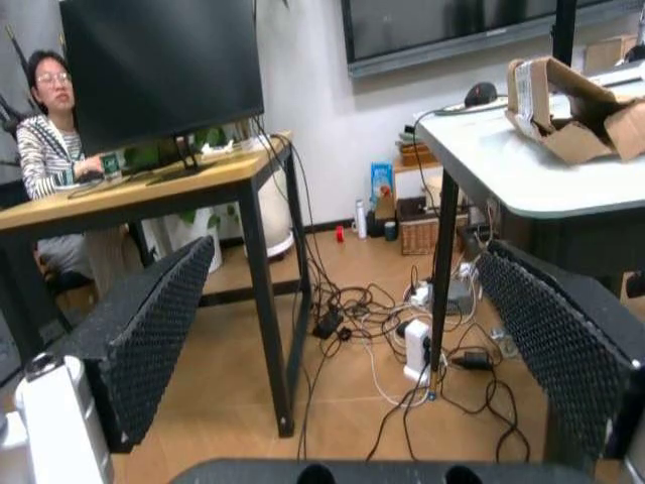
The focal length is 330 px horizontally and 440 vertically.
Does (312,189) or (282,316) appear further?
(312,189)

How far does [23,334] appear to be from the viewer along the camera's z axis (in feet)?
3.66

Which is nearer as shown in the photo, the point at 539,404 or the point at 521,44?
the point at 539,404

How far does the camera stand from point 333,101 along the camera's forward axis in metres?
2.60

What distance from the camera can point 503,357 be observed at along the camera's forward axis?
1.31 m

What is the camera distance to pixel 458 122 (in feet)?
2.19

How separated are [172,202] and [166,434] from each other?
0.76 metres

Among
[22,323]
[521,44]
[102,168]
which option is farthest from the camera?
[521,44]

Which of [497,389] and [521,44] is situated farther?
[521,44]

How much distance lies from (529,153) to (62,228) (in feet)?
4.18

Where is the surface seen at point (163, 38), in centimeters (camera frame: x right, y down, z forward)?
(-48.4, -47.0, 98.8)

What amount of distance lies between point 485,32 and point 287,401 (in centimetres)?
221.4

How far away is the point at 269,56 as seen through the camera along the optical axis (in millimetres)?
2585

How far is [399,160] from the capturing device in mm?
2445

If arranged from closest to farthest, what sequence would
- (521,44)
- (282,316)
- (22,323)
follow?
1. (22,323)
2. (282,316)
3. (521,44)

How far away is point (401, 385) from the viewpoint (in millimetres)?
1296

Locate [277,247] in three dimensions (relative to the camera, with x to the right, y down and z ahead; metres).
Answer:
(-0.334, 0.016, 2.453)

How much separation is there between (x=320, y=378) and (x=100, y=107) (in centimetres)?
110.5

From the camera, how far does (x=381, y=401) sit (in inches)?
49.26

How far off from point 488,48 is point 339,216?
1.44 meters

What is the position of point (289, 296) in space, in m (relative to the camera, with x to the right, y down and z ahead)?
(-0.200, 0.242, 2.017)

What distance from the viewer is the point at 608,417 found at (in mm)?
68

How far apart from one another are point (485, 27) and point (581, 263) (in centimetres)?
242.9
